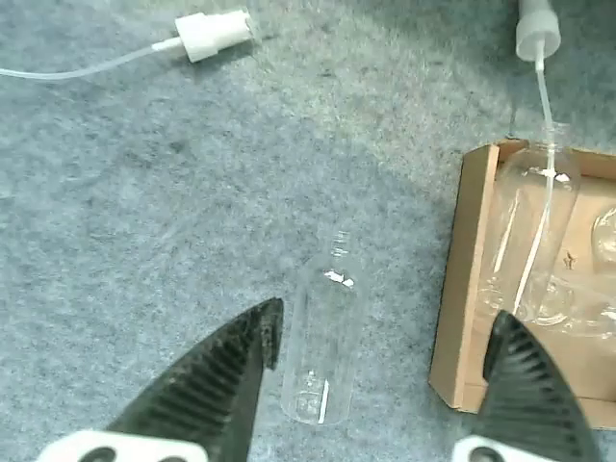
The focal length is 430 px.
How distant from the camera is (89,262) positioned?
0.880 feet

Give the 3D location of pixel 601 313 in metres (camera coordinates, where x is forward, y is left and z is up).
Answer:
(0.293, -0.190, -0.055)

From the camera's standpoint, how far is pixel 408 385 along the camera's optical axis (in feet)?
0.946

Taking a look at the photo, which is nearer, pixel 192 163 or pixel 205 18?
pixel 205 18

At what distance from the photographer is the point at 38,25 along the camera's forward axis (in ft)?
0.839

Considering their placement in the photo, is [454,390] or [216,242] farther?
[216,242]

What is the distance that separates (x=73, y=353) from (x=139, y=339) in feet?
0.132

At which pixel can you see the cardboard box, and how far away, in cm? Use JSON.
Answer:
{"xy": [471, 290], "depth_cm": 24.5}

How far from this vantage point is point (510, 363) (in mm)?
100

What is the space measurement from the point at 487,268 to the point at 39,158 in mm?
287

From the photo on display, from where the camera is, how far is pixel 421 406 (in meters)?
0.290

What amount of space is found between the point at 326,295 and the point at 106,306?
0.450 feet

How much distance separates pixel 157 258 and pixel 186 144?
7.3 centimetres

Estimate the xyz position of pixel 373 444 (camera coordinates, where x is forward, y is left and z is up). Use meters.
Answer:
(0.288, -0.036, -0.141)

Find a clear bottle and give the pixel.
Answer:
[322, 337]

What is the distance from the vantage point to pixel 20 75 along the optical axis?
0.257 metres

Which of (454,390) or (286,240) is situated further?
(286,240)

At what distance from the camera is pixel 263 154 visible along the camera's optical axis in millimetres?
272

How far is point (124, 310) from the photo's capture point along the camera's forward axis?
0.889 feet
